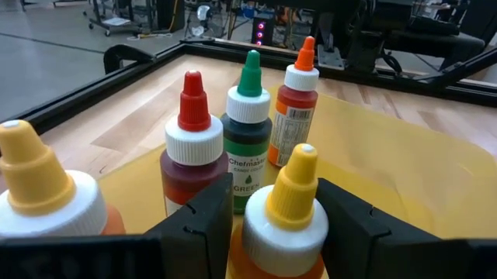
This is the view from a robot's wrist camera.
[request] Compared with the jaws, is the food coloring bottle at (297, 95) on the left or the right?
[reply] right
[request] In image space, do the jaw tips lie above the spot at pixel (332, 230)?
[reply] yes
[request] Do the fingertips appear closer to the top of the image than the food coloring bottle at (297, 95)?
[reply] no
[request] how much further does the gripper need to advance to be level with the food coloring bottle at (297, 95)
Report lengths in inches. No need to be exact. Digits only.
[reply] 4
